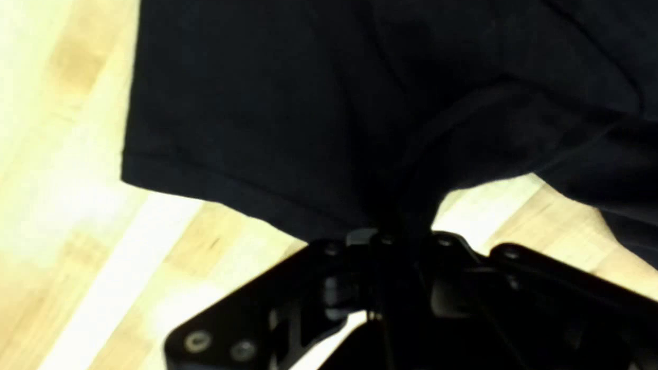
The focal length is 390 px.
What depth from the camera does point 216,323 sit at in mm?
87

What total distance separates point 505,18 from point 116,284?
0.262 m

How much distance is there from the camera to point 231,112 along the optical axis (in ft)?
0.647

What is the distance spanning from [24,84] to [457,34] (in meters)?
0.231

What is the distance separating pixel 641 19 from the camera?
0.148 meters

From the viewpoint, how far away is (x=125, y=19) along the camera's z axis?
0.653 feet

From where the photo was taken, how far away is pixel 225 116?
0.650ft

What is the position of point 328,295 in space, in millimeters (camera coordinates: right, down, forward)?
(0, 33, 117)

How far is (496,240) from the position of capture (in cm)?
21.1

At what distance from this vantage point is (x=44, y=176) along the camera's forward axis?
0.754 feet

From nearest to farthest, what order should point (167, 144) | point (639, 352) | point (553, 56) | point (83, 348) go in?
point (639, 352)
point (553, 56)
point (167, 144)
point (83, 348)

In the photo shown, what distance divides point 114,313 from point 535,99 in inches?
10.79

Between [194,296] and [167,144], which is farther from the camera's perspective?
[194,296]

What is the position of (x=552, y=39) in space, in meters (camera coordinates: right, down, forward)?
(0.093, -0.061, 0.162)

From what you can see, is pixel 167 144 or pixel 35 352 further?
pixel 35 352

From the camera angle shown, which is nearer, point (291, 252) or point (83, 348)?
point (291, 252)

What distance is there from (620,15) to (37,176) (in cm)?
30.4

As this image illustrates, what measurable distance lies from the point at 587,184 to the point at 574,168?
1.2 cm

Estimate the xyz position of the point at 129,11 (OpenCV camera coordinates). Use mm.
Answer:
(-102, -89, 198)

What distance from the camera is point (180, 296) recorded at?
0.244m

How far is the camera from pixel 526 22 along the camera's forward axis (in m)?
0.163

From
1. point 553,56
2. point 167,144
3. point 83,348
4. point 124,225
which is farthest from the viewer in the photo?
point 83,348

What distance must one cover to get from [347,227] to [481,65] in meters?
0.100
